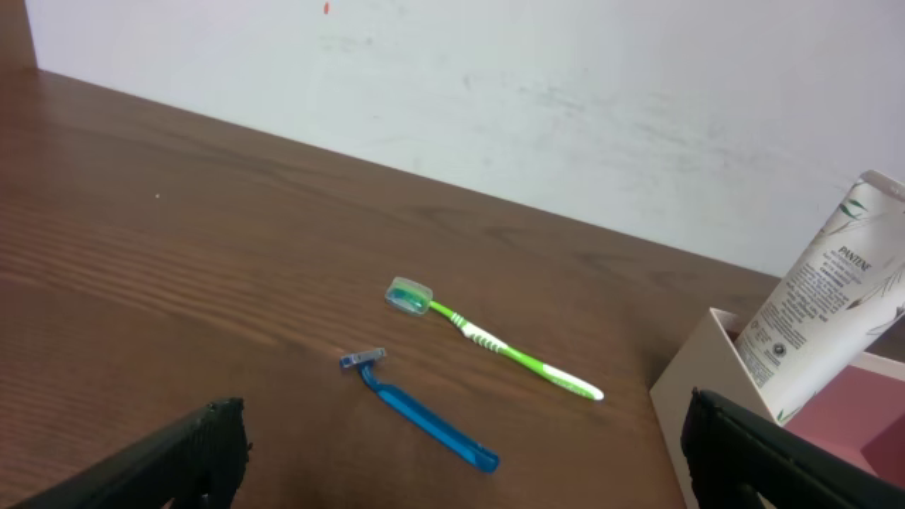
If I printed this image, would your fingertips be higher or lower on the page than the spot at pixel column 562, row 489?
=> The fingertips are higher in the image.
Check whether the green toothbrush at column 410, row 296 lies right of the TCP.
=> No
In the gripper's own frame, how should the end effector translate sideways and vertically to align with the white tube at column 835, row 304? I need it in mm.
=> To center the white tube at column 835, row 304 on the tool axis, the gripper moves 198 millimeters to the right and 55 millimeters down.
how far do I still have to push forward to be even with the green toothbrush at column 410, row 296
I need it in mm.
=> Approx. 251 millimeters.
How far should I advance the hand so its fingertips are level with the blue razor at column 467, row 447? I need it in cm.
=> About 12.7 centimeters, forward only.
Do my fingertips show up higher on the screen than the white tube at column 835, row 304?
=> No.
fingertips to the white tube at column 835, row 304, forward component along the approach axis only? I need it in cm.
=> The white tube at column 835, row 304 is 13.1 centimeters ahead.
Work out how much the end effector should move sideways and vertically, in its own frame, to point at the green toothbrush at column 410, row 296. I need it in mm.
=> Go 36 millimeters to the left and 122 millimeters down.
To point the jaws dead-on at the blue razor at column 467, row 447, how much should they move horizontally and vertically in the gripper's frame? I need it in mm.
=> The sideways and vertical offset from the gripper's axis to the blue razor at column 467, row 447 is 8 millimeters to the right and 154 millimeters down.
